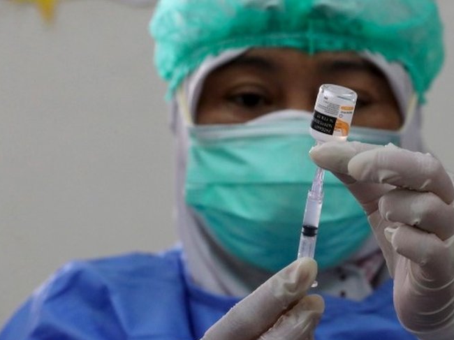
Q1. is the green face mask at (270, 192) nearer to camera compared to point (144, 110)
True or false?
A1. True

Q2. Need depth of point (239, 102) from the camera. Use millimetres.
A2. 993 millimetres

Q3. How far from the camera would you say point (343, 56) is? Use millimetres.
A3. 984 millimetres

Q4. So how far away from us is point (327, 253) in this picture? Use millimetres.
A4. 959 millimetres

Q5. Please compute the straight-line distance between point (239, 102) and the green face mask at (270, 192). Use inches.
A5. 3.9 inches

